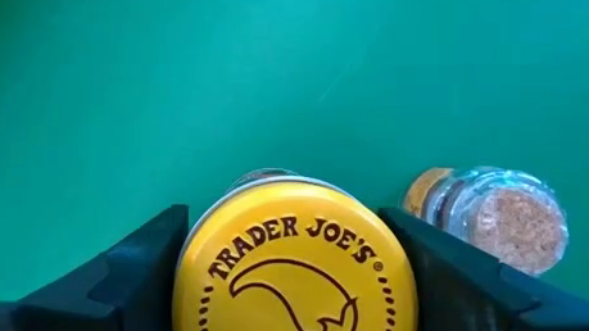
> Measure how far the yellow-lidded spice jar at (290, 304) is from the gripper's fingertips.
3.1 cm in a straight line.
